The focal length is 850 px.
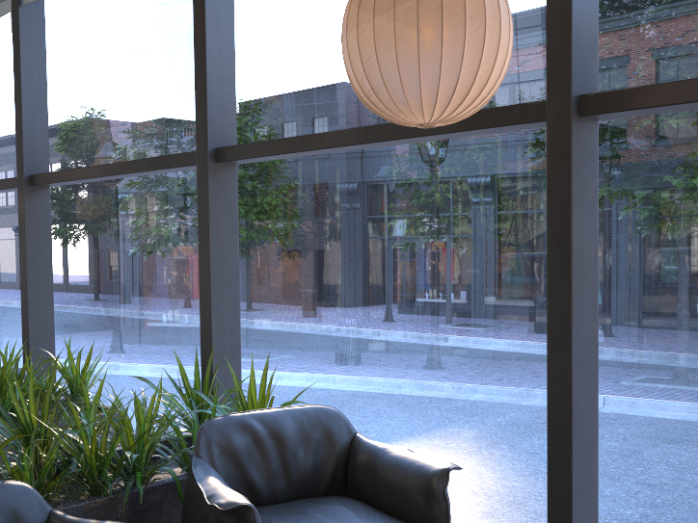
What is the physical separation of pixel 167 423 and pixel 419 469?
1.09 meters

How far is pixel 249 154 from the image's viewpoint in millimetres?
4316

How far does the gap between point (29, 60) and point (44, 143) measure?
0.57 metres

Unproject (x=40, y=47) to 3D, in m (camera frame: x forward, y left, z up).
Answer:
(5.96, 2.17, 1.50)

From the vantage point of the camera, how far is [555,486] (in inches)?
123

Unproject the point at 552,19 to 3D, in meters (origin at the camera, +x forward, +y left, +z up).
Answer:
(3.11, -0.72, 0.86)

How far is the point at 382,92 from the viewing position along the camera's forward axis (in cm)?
228

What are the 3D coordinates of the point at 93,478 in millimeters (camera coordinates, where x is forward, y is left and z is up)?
(3336, 1014, -863)

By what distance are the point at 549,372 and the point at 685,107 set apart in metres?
1.02

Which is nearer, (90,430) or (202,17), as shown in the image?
(90,430)

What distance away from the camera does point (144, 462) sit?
3.45 metres

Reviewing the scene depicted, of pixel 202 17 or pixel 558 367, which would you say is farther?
pixel 202 17

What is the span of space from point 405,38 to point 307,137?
74.3 inches

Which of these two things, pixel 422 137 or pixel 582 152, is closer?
pixel 582 152

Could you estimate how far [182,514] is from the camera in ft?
10.9

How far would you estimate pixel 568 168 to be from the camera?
3078mm

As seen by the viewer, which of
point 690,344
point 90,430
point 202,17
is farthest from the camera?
point 202,17

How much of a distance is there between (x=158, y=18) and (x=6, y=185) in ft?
6.43

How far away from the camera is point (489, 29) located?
2209 millimetres

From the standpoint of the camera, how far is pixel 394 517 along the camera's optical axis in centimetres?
335

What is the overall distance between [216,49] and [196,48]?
0.11m

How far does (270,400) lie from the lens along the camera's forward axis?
162 inches

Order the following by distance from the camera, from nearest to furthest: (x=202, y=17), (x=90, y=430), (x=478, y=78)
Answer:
(x=478, y=78)
(x=90, y=430)
(x=202, y=17)
